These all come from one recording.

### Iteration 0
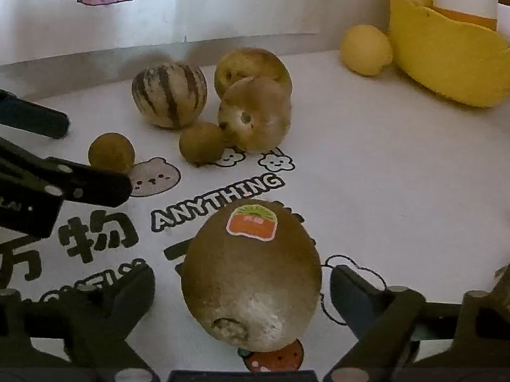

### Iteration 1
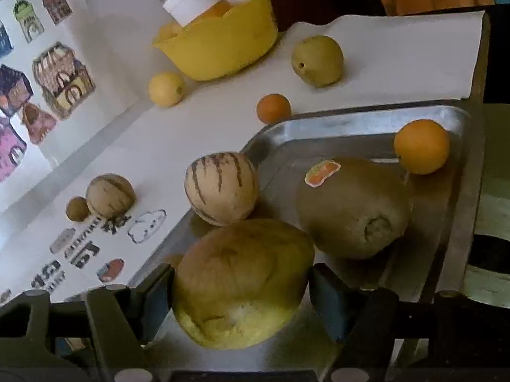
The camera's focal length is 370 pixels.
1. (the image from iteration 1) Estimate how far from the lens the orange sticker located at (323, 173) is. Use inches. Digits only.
7.0
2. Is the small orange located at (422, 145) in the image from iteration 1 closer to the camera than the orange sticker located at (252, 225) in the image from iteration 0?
no
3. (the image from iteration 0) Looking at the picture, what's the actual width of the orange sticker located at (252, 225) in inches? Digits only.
0.7
